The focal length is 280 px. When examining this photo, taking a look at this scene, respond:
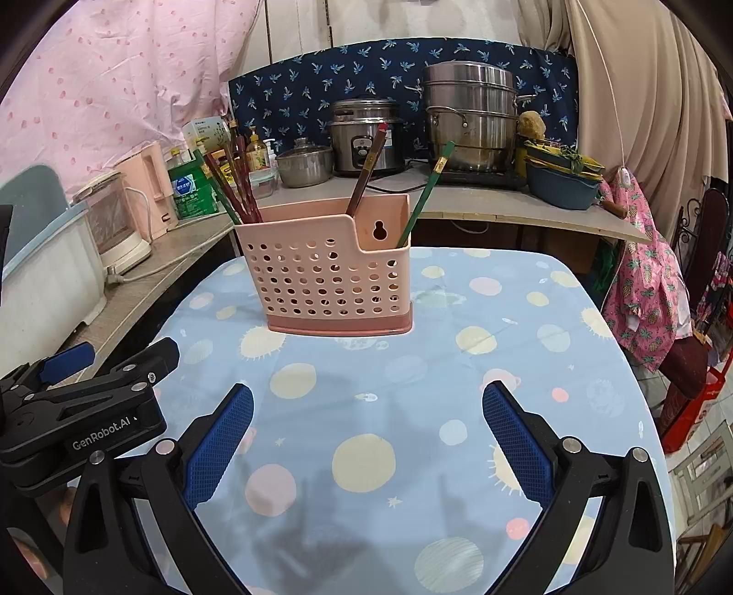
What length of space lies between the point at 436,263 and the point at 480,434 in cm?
29.2

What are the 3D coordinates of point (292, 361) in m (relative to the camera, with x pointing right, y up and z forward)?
(-0.084, -0.060, 0.306)

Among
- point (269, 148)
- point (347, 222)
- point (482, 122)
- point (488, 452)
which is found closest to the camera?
point (488, 452)

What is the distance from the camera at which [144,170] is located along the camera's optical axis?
470 millimetres

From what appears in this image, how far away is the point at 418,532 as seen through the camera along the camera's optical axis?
157 mm

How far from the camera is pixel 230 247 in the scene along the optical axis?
2.075ft

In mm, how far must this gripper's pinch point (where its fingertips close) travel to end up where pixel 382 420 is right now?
128

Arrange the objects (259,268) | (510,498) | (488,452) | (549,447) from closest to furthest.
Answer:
1. (549,447)
2. (510,498)
3. (488,452)
4. (259,268)

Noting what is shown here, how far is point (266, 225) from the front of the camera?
259mm

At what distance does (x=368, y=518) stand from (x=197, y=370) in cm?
26.3

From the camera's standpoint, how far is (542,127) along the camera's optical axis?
0.638 metres

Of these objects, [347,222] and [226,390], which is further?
[226,390]

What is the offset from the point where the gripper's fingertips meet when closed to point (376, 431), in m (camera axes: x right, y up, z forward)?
(0.006, -0.072, 0.101)

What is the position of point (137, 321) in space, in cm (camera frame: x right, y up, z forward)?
(-36.6, -2.3, 34.1)

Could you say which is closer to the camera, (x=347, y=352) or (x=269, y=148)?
(x=347, y=352)

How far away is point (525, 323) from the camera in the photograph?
0.314m

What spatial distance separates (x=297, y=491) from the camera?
19.0 centimetres

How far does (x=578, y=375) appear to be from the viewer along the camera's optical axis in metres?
0.239

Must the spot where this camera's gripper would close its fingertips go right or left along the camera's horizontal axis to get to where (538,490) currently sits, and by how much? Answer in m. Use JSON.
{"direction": "right", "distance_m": 0.046}

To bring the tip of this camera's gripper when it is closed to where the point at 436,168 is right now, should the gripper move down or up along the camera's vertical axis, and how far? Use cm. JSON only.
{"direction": "up", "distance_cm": 17.9}

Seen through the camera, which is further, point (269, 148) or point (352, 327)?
point (269, 148)

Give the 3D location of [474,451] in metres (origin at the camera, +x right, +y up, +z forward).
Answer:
(0.088, -0.120, 0.203)

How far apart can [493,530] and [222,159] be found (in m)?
1.141

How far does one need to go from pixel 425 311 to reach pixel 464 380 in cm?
11.6

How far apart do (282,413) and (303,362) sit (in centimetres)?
6.7

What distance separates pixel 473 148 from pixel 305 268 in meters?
0.618

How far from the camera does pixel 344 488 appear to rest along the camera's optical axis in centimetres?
19.2
